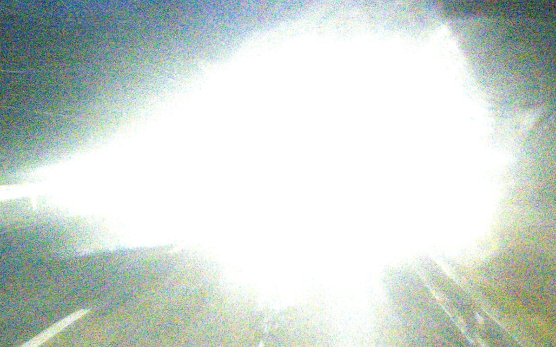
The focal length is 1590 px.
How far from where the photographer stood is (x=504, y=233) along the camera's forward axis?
2608 centimetres

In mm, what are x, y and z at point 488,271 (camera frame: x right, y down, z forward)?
(2414, 1118, 18196)

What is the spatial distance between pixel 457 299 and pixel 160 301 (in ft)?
10.2

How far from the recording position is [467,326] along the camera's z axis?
14253mm

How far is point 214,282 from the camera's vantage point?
18.8m

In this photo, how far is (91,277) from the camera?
1894 cm

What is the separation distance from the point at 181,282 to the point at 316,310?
296 centimetres

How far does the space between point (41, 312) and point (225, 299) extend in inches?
76.4

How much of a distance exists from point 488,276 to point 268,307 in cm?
307

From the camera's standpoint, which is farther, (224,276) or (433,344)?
(224,276)

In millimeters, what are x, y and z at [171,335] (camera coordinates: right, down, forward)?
(-904, 1366, 13527)

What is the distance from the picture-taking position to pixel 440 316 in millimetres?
15140

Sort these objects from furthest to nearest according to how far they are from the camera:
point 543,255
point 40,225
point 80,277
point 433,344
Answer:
point 40,225
point 543,255
point 80,277
point 433,344

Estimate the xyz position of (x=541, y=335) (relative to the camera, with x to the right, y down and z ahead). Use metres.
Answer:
(2.10, 1.28, 12.61)

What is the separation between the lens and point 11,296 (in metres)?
16.3

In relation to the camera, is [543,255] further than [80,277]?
Yes

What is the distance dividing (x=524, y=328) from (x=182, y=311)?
3.45 meters

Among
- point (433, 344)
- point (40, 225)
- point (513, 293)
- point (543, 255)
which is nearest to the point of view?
point (433, 344)

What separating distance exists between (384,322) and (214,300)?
87.7 inches

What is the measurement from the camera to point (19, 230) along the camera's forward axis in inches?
1163

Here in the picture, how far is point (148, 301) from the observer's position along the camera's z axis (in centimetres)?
1630

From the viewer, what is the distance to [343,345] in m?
12.7
